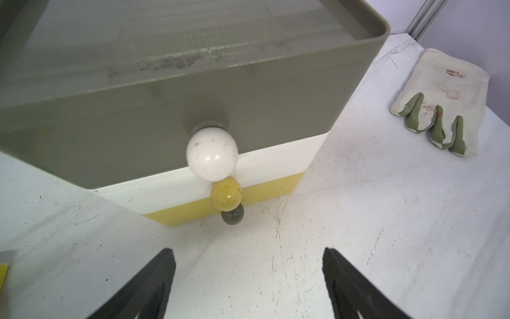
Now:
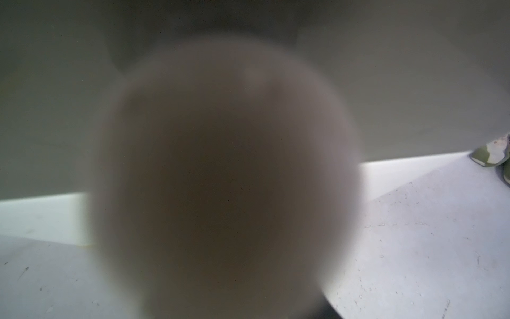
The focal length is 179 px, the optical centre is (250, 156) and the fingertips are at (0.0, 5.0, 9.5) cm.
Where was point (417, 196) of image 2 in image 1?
[364, 162]
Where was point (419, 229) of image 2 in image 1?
[365, 184]
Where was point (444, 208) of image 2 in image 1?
[384, 167]
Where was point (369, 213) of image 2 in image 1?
[327, 179]
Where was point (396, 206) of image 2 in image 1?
[348, 171]
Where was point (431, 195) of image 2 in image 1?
[375, 160]
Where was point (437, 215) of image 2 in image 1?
[378, 174]
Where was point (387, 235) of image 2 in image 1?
[341, 192]
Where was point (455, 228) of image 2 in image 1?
[391, 180]
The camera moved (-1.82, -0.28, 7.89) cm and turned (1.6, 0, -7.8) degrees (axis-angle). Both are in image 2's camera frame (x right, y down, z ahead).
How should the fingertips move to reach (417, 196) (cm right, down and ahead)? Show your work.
Same point in image 1: (364, 162)
Lens distortion: small
Corrected for the turn = (364, 162) rotated by (-1.6, 0, 7.8) degrees = (362, 182)
Parallax in x = 362 - 417 = -55 px
Pixels from centre = 362 - 250 = 112 px
Depth = (focal length * move right - pixels from centre * move ahead) / parallax = (179 * (-1.82) - 112 * 7.89) / (-55) = (-325.78 - 883.68) / (-55) = -1209.46 / (-55) = 22.0 cm
Right of the camera ≈ 20.6 cm
Down from the camera ≈ 4.6 cm
Offset = (right, down, depth) - fingertips = (20.6, 4.6, 22.0) - (0.0, 5.0, 9.5) = (20.6, -0.4, 12.5) cm
Would closing now pinch that exact spot? no
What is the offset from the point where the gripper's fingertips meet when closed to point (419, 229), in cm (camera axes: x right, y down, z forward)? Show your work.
Same point in image 1: (365, 184)
Lens distortion: small
Corrected for the turn = (365, 184) rotated by (-1.6, 0, 7.8) degrees = (360, 205)
Parallax in x = 360 - 419 = -59 px
Pixels from centre = 360 - 250 = 110 px
Depth = (focal length * move right - pixels from centre * move ahead) / parallax = (179 * (-1.82) - 110 * 7.89) / (-59) = (-325.78 - 867.9) / (-59) = -1193.68 / (-59) = 20.2 cm
Right of the camera ≈ 19.1 cm
Down from the camera ≈ 7.6 cm
Offset = (right, down, depth) - fingertips = (19.1, 7.6, 20.2) - (0.0, 5.0, 9.5) = (19.1, 2.6, 10.7) cm
Would closing now pinch that exact spot? no
